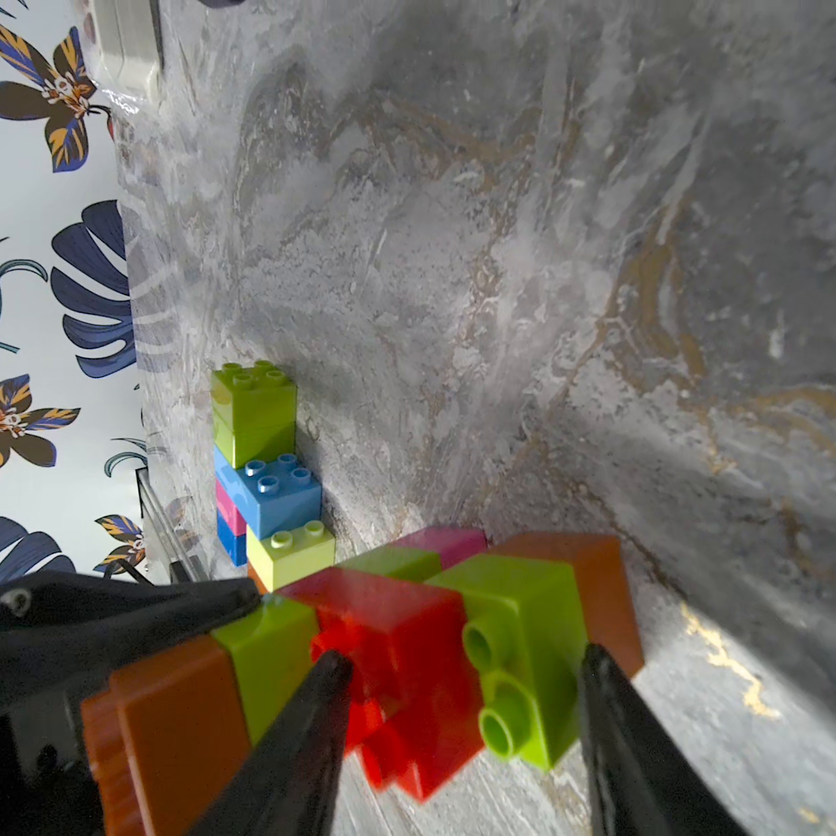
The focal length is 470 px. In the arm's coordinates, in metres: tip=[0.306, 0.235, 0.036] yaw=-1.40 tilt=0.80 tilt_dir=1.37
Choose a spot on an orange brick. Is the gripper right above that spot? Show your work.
Orange brick: at (592, 552)
Going straight down, the gripper lands at: (471, 676)
Offset right in the image ≈ 0.013 m
Offset up in the image ≈ 0.022 m
Image right, in the arm's axes = (cos(yaw), sin(yaw)) = (cos(-1.40), sin(-1.40)) = (0.170, -0.985)
Image up, in the arm's axes = (-sin(yaw), cos(yaw)) = (0.985, 0.170)
Move = offset right × image right + offset up × image up = 0.013 × (0.170, -0.985) + 0.022 × (0.985, 0.170) = (0.024, -0.009) m
Goal = tip + move = (0.306, 0.235) + (0.024, -0.009) = (0.330, 0.226) m
Length of the move = √(0.024² + (-0.009)²) = 0.026 m
Lined up (within 0.02 m)? 0.026 ≥ 0.02, so no
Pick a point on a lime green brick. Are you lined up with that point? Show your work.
Lime green brick: at (522, 599)
Going straight down, the gripper lands at: (471, 676)
Offset right in the image ≈ 0.013 m
Offset up in the image ≈ 0.023 m
Image right, in the arm's axes = (cos(yaw), sin(yaw)) = (cos(-1.40), sin(-1.40)) = (0.170, -0.985)
Image up, in the arm's axes = (-sin(yaw), cos(yaw)) = (0.985, 0.170)
Move = offset right × image right + offset up × image up = 0.013 × (0.170, -0.985) + 0.023 × (0.985, 0.170) = (0.025, -0.009) m
Goal = tip + move = (0.306, 0.235) + (0.025, -0.009) = (0.331, 0.226) m
Length of the move = √(0.025² + (-0.009)²) = 0.027 m
Lined up (within 0.02 m)? 0.027 ≥ 0.02, so no
